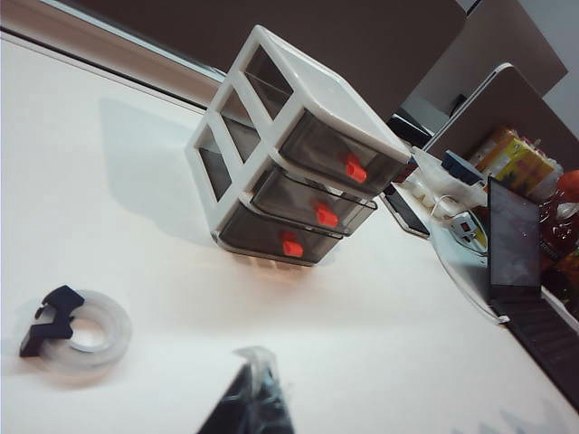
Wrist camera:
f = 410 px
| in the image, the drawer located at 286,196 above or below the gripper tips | above |
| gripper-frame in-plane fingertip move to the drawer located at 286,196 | left: 0.3 cm; down: 7.7 cm |
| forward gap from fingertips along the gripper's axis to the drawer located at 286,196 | 25.7 cm |
